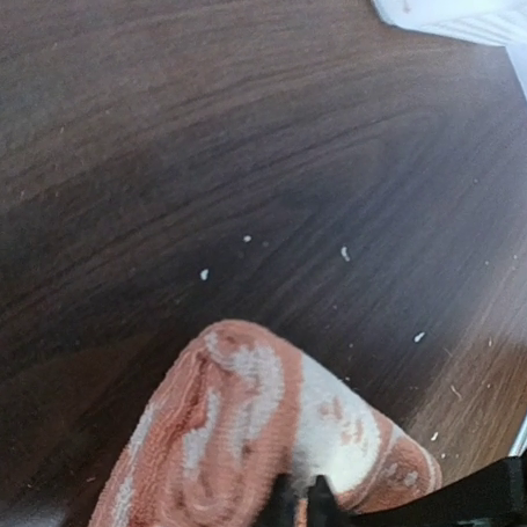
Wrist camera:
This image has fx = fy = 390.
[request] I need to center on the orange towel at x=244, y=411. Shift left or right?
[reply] left
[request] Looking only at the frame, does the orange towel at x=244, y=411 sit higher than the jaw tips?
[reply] yes
